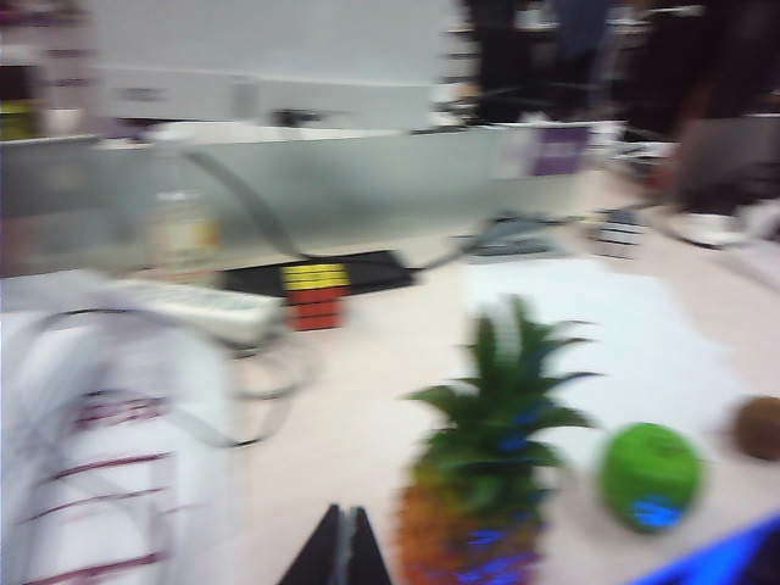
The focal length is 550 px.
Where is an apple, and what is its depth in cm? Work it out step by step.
Pixel: (651, 477)
Opposite edges: (624, 524), (672, 429)
Size in pixels = sqrt((672 - 624)^2 + (524 - 429)^2) = 106 px
True size: about 8.3 cm
Depth = focal length * true size / size in pixels = 550 * 8.3 / 106 = 43.1 cm
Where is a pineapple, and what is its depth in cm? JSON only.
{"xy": [469, 536], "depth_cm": 31.9}
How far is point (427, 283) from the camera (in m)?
0.764
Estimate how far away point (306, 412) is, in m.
0.529
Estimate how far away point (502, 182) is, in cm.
90.8
